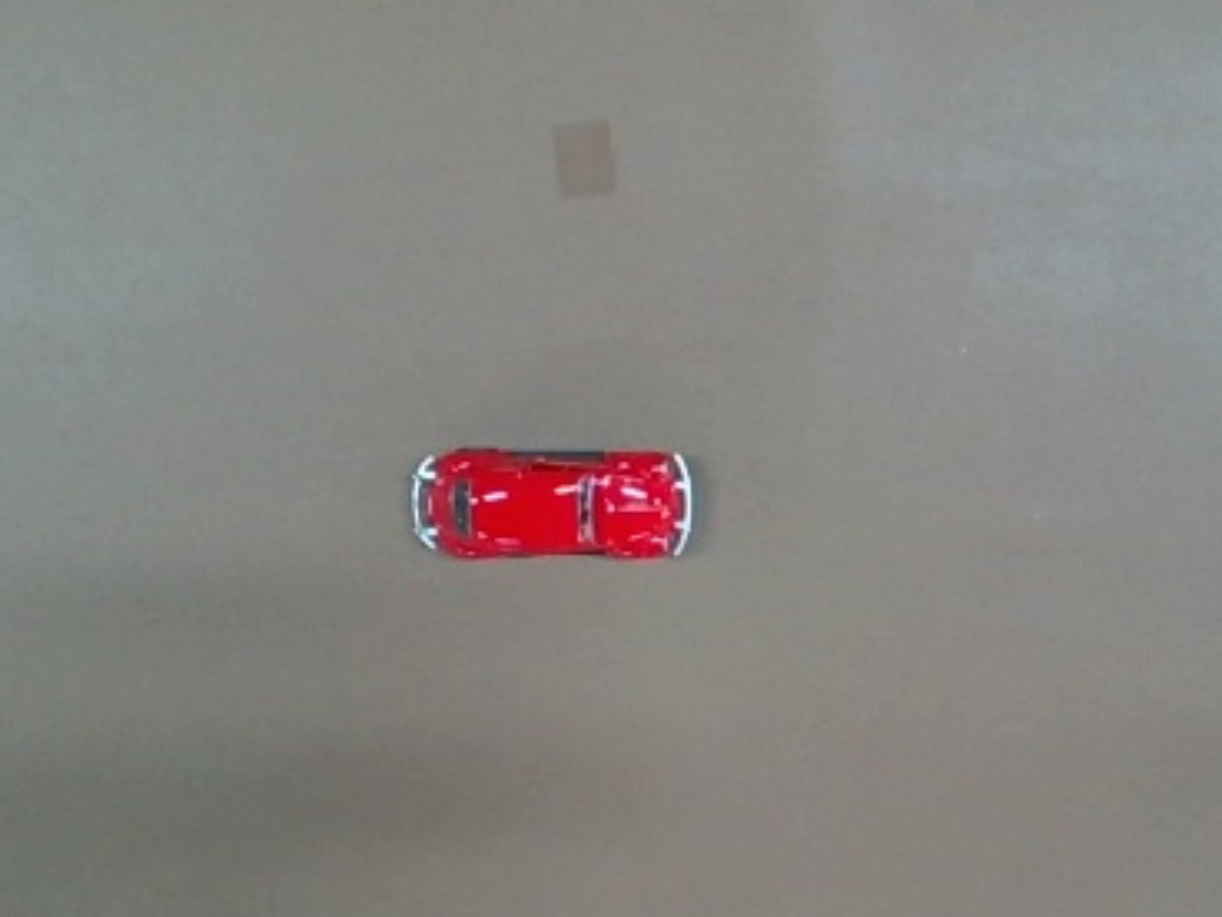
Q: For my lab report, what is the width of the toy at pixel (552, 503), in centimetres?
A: 4.4 centimetres.
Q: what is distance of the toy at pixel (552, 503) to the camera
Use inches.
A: 20.9 inches.
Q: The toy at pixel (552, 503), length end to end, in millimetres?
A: 119 millimetres.
